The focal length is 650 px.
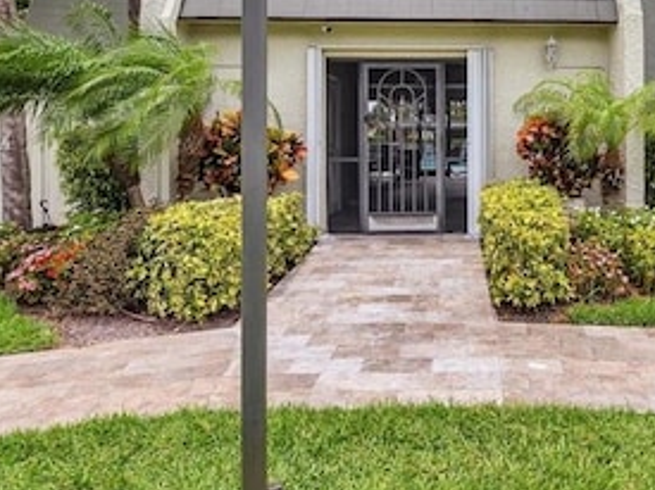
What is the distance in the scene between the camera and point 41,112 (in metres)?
7.47

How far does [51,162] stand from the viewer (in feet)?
33.1

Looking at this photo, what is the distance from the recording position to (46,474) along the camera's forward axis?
3.76 metres

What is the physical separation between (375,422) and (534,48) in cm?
678

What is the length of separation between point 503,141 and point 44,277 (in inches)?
230

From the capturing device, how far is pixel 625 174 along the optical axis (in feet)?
26.6

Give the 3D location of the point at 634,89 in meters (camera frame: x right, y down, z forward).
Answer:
(3.97, -1.99, 7.69)

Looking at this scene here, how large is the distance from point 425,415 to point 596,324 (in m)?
2.30

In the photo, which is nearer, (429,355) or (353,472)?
(353,472)

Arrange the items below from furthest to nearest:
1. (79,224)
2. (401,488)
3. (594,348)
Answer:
(79,224) → (594,348) → (401,488)

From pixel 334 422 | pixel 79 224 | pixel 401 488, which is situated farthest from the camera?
pixel 79 224

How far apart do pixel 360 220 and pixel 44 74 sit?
4.85 meters

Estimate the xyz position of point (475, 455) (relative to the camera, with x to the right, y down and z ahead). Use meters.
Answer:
(0.79, 1.08, 3.50)

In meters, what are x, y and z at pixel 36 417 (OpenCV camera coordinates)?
(-1.64, 0.97, 4.56)

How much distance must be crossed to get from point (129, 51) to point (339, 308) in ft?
11.0

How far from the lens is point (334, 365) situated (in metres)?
5.00

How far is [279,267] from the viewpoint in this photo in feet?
25.3

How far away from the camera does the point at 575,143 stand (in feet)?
26.2

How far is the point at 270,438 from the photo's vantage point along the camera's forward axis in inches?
152

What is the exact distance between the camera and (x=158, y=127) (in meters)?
6.74

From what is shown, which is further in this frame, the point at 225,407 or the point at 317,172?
the point at 317,172

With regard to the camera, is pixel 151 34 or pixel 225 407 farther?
pixel 151 34

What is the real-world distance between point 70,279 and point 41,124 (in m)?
1.80
